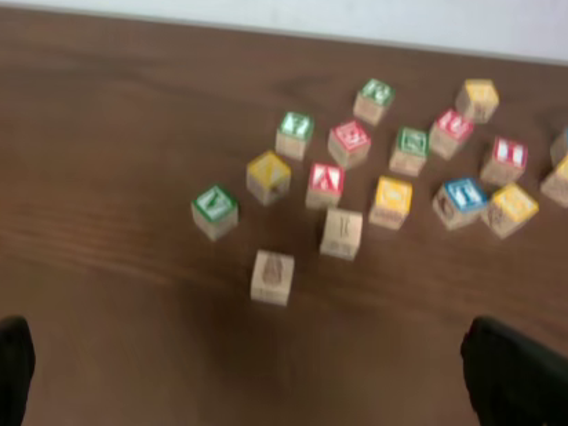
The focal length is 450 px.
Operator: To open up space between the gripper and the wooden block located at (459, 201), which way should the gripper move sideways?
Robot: left
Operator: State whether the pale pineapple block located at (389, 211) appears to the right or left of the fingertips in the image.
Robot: right
